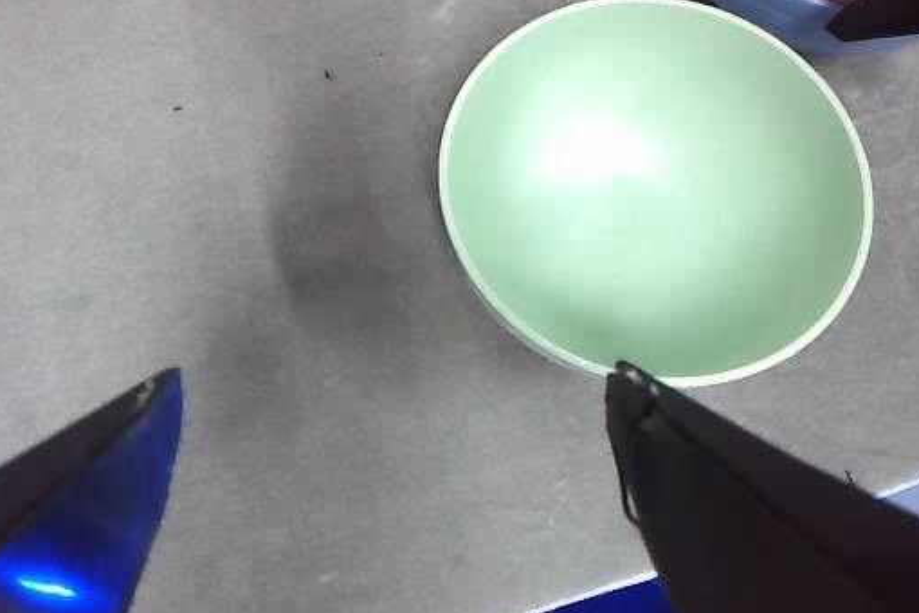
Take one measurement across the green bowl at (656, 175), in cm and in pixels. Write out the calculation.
Actual size ≈ 14.7 cm
Edges: (441, 156), (870, 220)
Size in the image = √((870 - 441)² + (220 - 156)²) = 434 px
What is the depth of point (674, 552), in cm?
10.8
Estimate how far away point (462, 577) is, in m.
0.314
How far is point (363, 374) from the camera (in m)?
0.343
